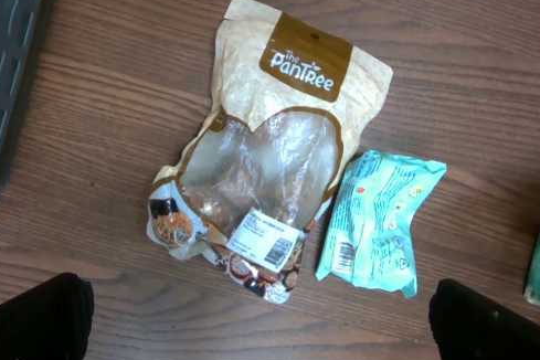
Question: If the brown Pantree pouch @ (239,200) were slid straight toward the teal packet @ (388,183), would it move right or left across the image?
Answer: Right

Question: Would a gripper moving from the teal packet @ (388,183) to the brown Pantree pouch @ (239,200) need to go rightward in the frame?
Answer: No

